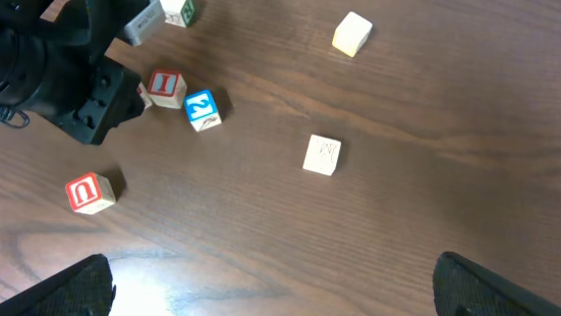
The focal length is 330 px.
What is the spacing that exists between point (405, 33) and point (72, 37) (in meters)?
0.349

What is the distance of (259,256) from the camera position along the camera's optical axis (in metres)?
0.328

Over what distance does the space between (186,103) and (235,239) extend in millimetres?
148

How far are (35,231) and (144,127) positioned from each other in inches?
6.11

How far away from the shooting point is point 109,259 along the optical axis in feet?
1.070

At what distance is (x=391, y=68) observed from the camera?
386 millimetres

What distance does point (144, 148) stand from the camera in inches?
14.08

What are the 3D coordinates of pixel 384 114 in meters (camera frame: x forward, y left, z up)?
(0.370, -0.115, 0.048)

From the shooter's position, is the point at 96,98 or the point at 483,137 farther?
the point at 483,137

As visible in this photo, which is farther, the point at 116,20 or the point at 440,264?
the point at 116,20

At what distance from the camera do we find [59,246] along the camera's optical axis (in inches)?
12.96

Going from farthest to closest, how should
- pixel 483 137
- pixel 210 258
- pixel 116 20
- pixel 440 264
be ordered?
1. pixel 483 137
2. pixel 210 258
3. pixel 116 20
4. pixel 440 264

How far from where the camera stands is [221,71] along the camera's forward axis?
0.383m

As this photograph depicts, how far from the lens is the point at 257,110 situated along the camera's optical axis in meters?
0.370

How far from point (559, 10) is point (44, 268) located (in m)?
0.650

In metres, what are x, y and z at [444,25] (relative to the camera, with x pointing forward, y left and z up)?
(0.402, -0.197, 0.158)

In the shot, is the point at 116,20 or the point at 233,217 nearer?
the point at 116,20

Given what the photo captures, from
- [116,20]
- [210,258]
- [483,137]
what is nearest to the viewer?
[116,20]

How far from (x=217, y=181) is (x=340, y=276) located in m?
0.156

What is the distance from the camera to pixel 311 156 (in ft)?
1.069

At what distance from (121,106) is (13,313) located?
8.70 inches

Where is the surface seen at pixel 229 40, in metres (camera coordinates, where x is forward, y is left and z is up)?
(0.395, 0.062, 0.142)

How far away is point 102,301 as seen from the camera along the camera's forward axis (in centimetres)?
9.2
